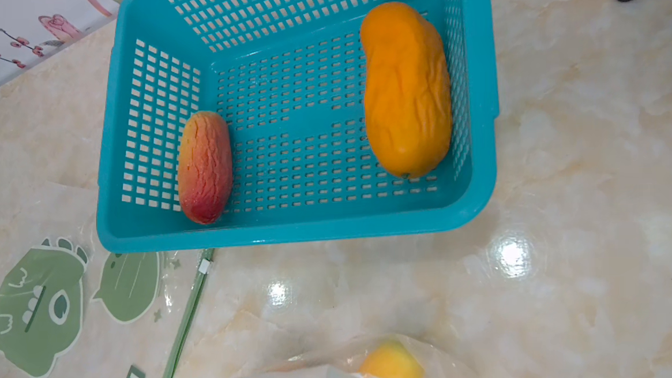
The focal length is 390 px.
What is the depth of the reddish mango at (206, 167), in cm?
39.0
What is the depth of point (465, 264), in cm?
32.4
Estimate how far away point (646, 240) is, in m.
0.276
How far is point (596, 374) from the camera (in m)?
0.277
